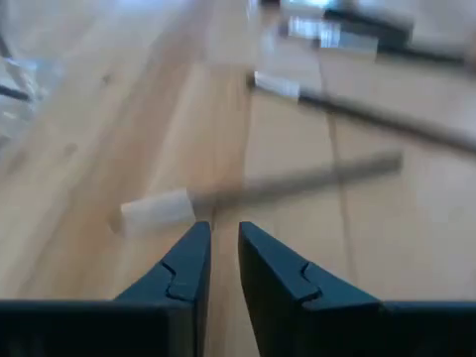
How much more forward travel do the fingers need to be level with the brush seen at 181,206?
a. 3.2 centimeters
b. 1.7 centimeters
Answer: a
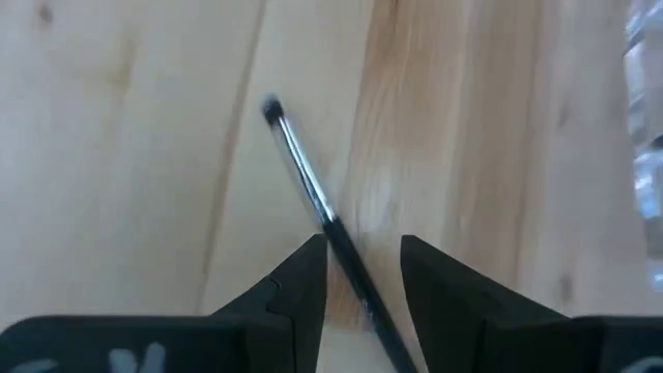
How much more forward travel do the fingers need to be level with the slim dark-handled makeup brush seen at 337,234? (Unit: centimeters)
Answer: 2.1 centimeters.
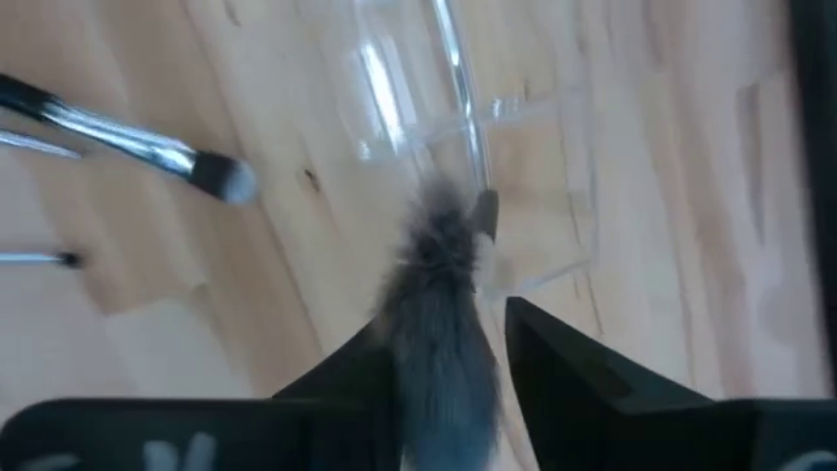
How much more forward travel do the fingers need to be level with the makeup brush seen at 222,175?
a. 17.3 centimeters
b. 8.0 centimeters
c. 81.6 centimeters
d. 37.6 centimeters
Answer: b
